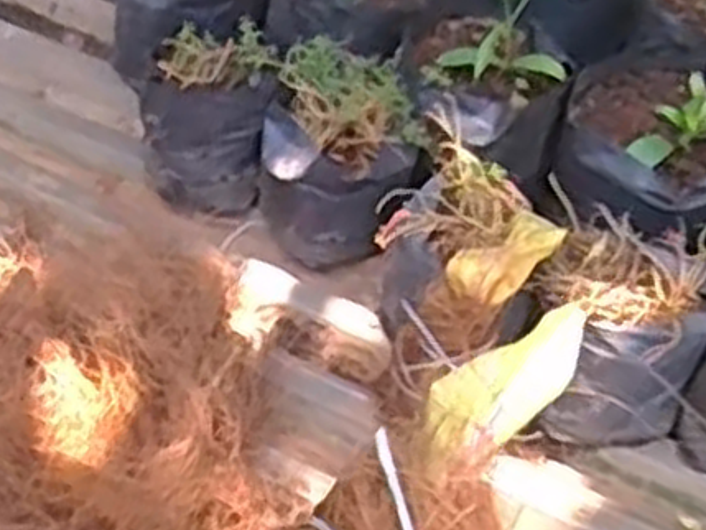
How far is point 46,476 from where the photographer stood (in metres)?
0.674

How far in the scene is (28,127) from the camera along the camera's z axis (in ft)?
3.651

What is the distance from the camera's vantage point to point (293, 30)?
104.4 centimetres

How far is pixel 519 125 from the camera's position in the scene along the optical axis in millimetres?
986

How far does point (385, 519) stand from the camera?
1.041 ft

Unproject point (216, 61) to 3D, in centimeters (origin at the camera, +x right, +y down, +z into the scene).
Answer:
(-12.0, -17.1, 100.1)

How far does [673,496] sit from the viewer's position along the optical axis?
912mm

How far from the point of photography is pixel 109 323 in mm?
762

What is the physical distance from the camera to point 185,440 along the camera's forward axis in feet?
2.350

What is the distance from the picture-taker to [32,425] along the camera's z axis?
0.693 m
